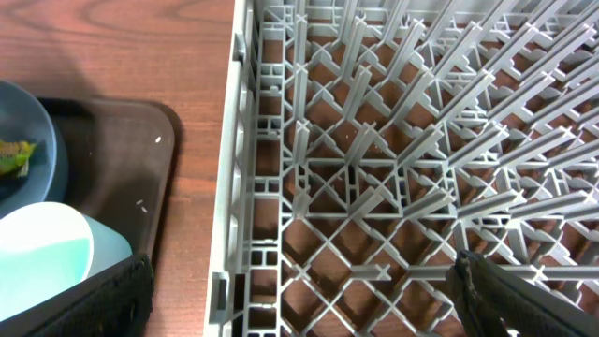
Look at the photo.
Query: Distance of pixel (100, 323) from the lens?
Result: Approx. 7.2 cm
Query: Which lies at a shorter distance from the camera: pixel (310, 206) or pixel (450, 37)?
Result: Pixel (310, 206)
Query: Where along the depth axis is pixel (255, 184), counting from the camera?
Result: Approx. 29.7 cm
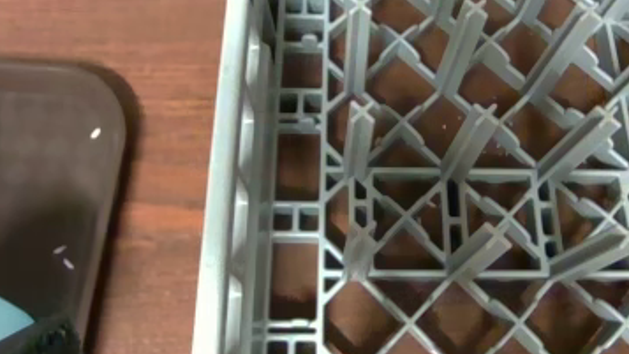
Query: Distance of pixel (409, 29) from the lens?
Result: Approx. 33.2 cm
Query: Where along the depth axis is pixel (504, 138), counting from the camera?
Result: Approx. 30.8 cm
